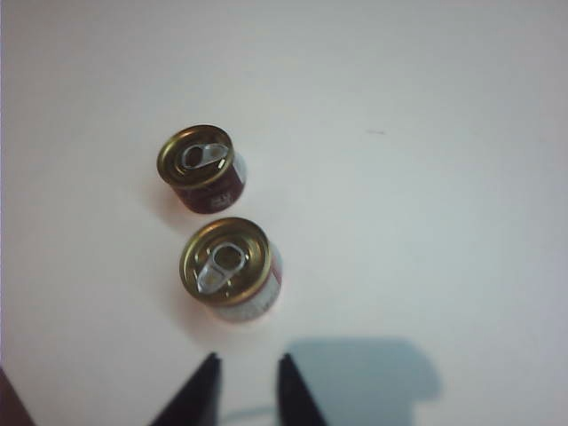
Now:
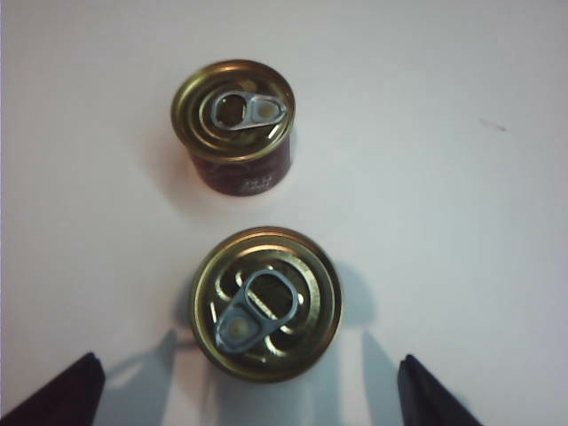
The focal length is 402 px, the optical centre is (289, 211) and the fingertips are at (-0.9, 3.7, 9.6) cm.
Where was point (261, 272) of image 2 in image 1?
[222, 245]
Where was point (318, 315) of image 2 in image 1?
[258, 262]
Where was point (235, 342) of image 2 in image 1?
[209, 286]
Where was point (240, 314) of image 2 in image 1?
[211, 271]
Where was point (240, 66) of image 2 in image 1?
[196, 129]
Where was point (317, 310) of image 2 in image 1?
[257, 259]
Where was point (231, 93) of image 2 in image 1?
[192, 147]
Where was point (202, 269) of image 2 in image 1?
[186, 249]
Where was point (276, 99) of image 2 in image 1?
[220, 144]
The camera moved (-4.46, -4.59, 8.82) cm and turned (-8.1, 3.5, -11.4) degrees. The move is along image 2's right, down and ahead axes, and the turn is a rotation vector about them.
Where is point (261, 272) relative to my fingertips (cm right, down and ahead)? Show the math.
Same point in image 1: (222, 245)
Lens distortion: small
With the camera's turn undone = (222, 245) rotated by (8.1, -3.5, 11.4) degrees = (197, 172)
Disparity in y = 172 - 272 = -100 px
Pixels from centre = 172 - 211 = -39 px
Depth = (focal length * move down - pixels from centre * move ahead) / disparity = (402 * (-4.59) - (-39) * 8.82) / (-100) = (-1845.18 - (-343.98)) / (-100) = -1501.2 / (-100) = 15.0 cm
Right of the camera = (x - centre x) * depth / focal length = (261 - 289) * 15.0 / 402 = -1.0 cm
Down from the camera = (y - centre y) * depth / focal length = (272 - 211) * 15.0 / 402 = 2.3 cm
Offset = (right, down, depth) - fingertips = (-1.0, 2.3, 15.0) - (-0.9, 3.7, 9.6) = (-0.1, -1.4, 5.4) cm
If I closed now, would that point be between the fingertips? no
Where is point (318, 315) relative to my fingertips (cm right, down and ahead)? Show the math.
Same point in image 1: (258, 262)
Lens distortion: small
With the camera's turn undone = (258, 262) rotated by (8.1, -3.5, 11.4) degrees = (230, 196)
Disparity in y = 196 - 315 = -119 px
Pixels from centre = 196 - 211 = -15 px
Depth = (focal length * move down - pixels from centre * move ahead) / disparity = (402 * (-4.59) - (-15) * 8.82) / (-119) = (-1845.18 - (-132.3)) / (-119) = -1712.88 / (-119) = 14.4 cm
Right of the camera = (x - centre x) * depth / focal length = (318 - 289) * 14.4 / 402 = 1.0 cm
Down from the camera = (y - centre y) * depth / focal length = (315 - 211) * 14.4 / 402 = 3.7 cm
Offset = (right, down, depth) - fingertips = (1.0, 3.7, 14.4) - (-0.9, 3.7, 9.6) = (1.9, 0.0, 4.8) cm
If I closed now, would that point be between the fingertips? no
